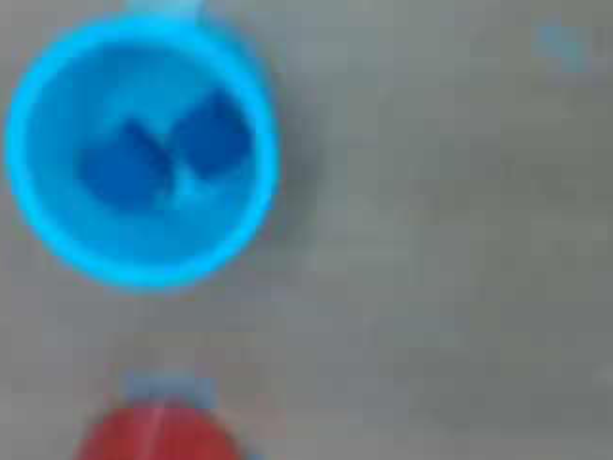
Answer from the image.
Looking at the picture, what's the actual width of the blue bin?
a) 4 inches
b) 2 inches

a

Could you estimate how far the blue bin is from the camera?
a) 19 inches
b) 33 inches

a

